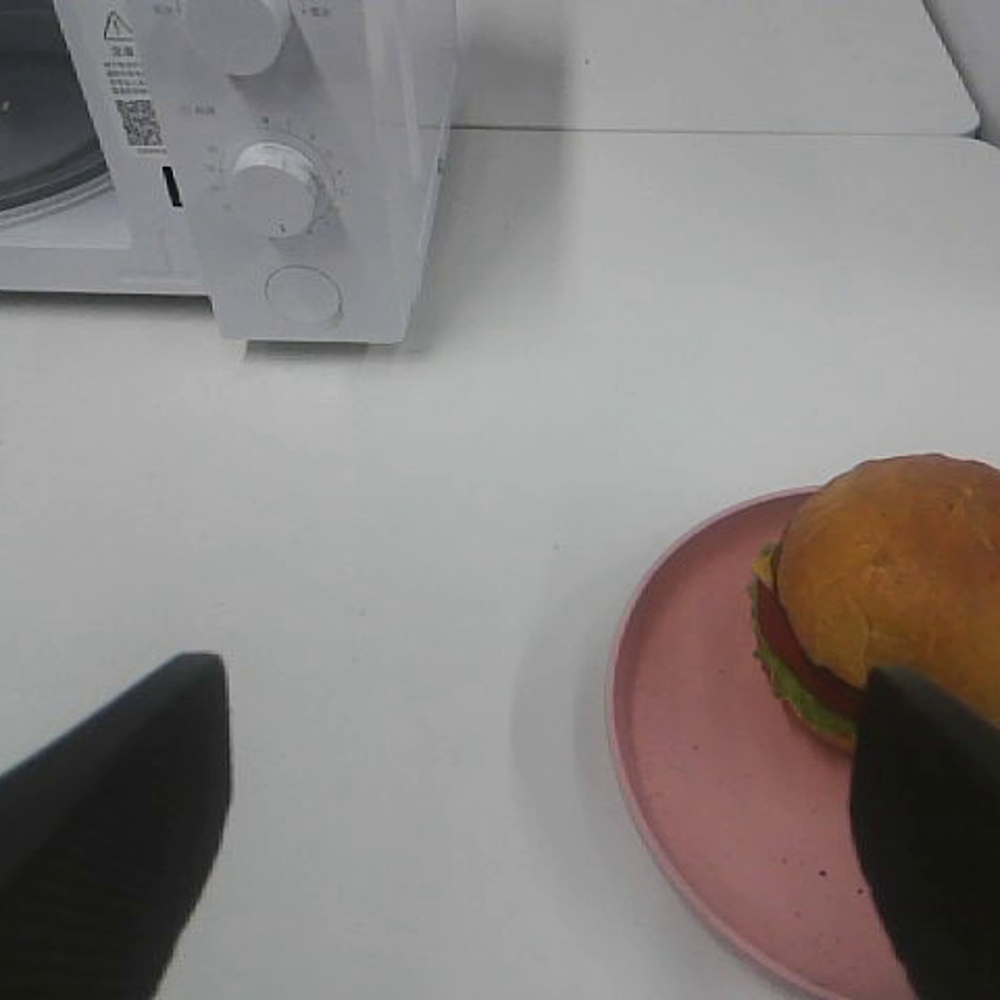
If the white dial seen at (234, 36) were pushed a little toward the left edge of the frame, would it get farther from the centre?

yes

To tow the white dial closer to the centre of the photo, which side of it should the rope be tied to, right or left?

right

